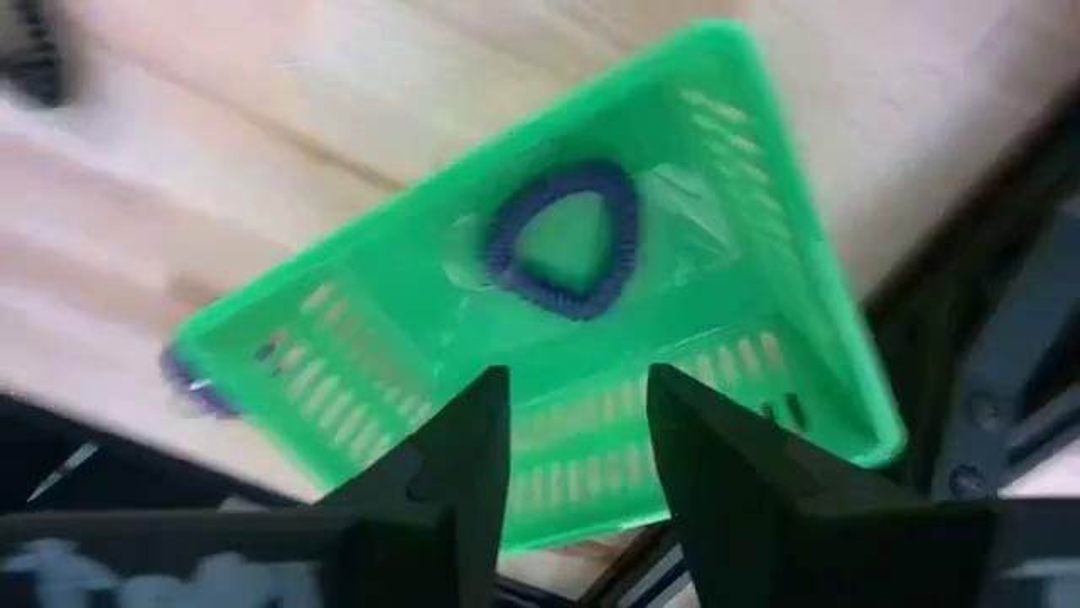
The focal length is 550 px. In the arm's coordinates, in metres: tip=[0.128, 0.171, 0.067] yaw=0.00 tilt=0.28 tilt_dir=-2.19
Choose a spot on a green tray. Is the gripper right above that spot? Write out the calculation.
Green tray: pixel (353, 345)
Going straight down, the gripper lands at: (611, 238)
Gap right in the picture ≈ -0.083 m
Gap up in the picture ≈ -0.040 m
Picture right, in the arm's axes = (cos(yaw), sin(yaw)) = (cos(0.00), sin(0.00)) = (1.000, 0.000)
Picture up, in the arm's axes = (-sin(yaw), cos(yaw)) = (0.000, 1.000)
Move = gap right × picture right + gap up × picture up = -0.083 × (1.000, 0.000) + (-0.040) × (0.000, 1.000) = (-0.083, -0.040) m
New position = tip + move = (0.128, 0.171) + (-0.083, -0.040) = (0.045, 0.131) m
Length of the move = √((-0.083)² + (-0.040)²) = 0.092 m
Lined up (within 0.02 m)? 0.092 ≥ 0.02, so no
